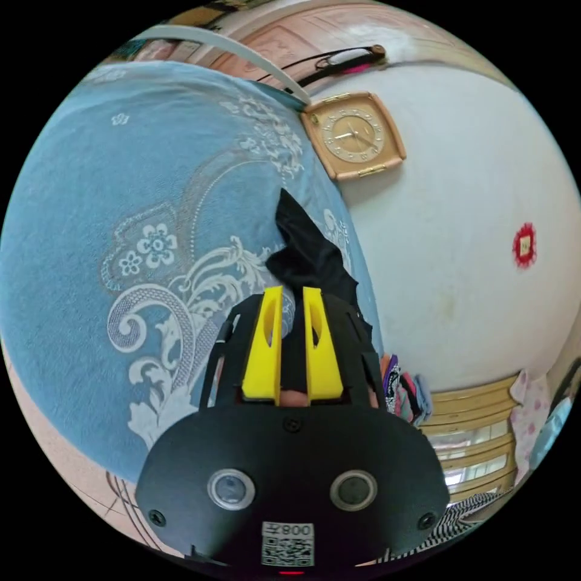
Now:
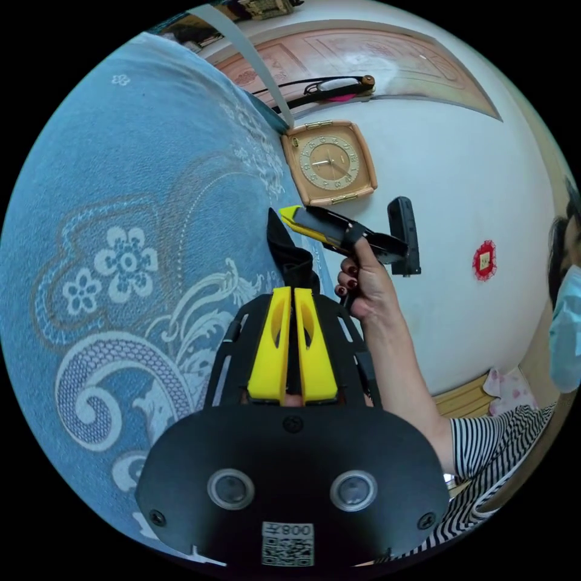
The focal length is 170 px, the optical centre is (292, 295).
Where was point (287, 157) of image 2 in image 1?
[308, 133]
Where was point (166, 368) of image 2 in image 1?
[180, 308]
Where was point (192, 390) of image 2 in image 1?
[196, 324]
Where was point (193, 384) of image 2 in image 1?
[197, 321]
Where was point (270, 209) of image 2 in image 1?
[282, 189]
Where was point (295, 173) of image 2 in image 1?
[318, 148]
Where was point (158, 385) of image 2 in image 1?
[173, 317]
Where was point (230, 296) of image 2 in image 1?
[234, 264]
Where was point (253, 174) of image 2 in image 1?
[262, 160]
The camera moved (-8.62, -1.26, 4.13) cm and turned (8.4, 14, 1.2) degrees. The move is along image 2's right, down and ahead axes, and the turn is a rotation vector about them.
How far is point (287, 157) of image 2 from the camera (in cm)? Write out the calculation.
In image 1: (308, 133)
Lens distortion: too large to triangulate
Estimated depth ≈ 80.8 cm
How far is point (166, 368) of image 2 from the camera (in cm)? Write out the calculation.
In image 1: (180, 308)
Lens distortion: too large to triangulate
Estimated depth ≈ 10.4 cm
